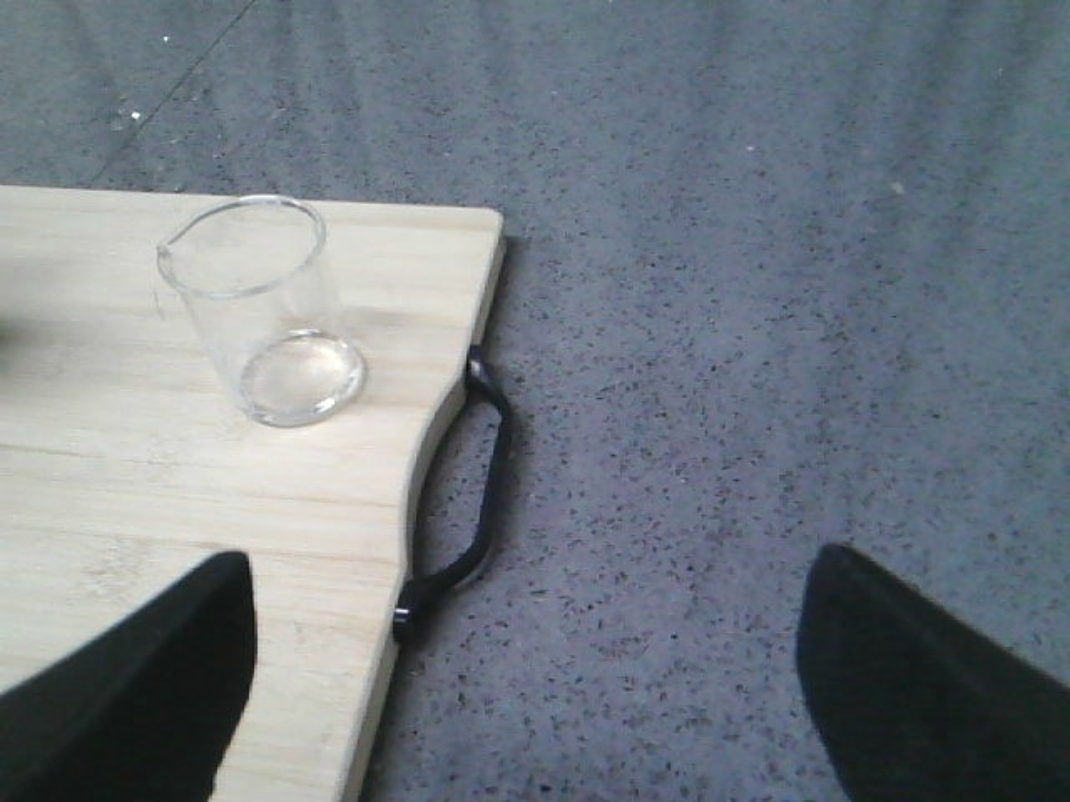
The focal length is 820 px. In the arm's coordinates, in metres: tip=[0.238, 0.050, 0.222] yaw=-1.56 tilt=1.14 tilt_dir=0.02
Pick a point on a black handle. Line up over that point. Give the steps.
Black handle: pixel (422, 593)
Going straight down, the gripper lands: below the picture
Error right in the picture: about -0.036 m
Error up in the picture: about 0.060 m
Picture right, in the arm's axes = (cos(yaw), sin(yaw)) = (cos(-1.56), sin(-1.56)) = (0.011, -1.000)
Picture up, in the arm's axes = (-sin(yaw), cos(yaw)) = (1.000, 0.011)
Move = error right * picture right + error up * picture up = -0.036 * (0.011, -1.000) + 0.060 * (1.000, 0.011) = (0.060, 0.037) m
Target = tip + move = (0.238, 0.050) + (0.060, 0.037) = (0.298, 0.087) m
Length of the move = sqrt(0.060^2 + 0.037^2) = 0.070 m
Lined up already (within 0.02 m)? 0.070 >= 0.02, so no
